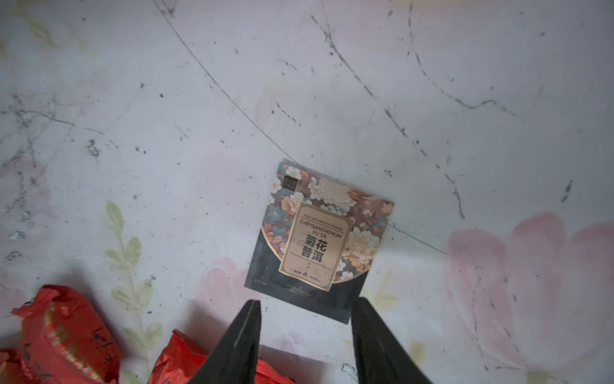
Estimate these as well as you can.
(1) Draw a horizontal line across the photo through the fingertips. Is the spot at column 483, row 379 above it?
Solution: No.
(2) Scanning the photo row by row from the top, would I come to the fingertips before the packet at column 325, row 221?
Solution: No.
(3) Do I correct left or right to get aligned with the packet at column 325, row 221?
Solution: For the packet at column 325, row 221, it's right.
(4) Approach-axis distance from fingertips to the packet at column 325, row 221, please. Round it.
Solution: Around 6 cm to go.
